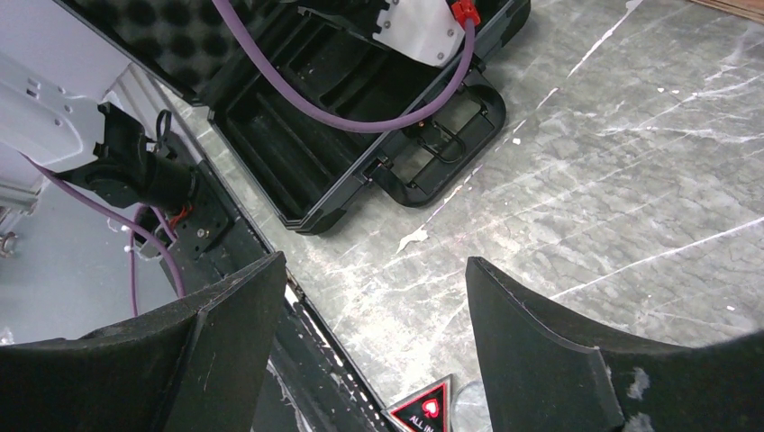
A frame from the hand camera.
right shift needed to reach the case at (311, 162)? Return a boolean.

false

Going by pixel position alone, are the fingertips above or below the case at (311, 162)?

below

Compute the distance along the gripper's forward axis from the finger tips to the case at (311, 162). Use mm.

233 millimeters

